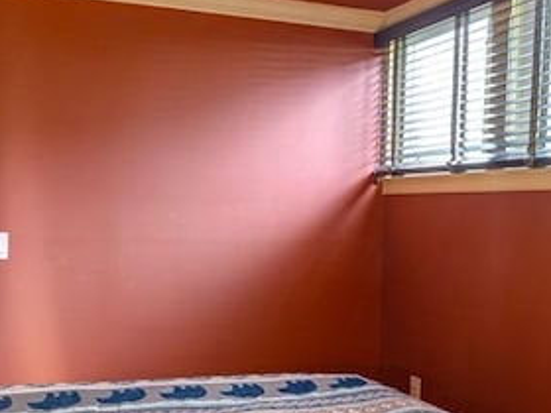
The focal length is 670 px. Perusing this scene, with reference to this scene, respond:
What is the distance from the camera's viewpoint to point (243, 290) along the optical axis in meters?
3.28

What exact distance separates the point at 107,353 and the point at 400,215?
1596 mm

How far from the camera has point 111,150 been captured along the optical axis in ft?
9.87

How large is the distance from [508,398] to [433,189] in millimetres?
984

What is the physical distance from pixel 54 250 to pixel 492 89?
77.8 inches

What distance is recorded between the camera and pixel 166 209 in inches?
123

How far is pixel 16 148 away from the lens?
281 cm

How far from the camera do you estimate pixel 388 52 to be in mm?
3633

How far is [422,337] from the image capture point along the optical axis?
3322mm

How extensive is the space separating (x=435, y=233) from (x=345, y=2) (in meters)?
1.17

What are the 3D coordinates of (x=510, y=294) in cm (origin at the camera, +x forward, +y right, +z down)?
(285, 91, 36)

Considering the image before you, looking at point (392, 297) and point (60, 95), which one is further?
point (392, 297)

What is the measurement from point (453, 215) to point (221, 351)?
47.9 inches

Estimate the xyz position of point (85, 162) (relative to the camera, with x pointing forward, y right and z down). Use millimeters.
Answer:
(2953, -853, -201)

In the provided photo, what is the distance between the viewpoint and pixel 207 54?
3.22 m

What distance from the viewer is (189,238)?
125 inches

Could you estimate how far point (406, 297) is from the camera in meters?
3.45

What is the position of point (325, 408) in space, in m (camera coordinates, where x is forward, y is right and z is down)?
(2.14, 0.15, 0.64)

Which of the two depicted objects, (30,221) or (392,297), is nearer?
(30,221)

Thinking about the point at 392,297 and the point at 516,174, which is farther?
the point at 392,297

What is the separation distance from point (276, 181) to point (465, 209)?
0.86 meters
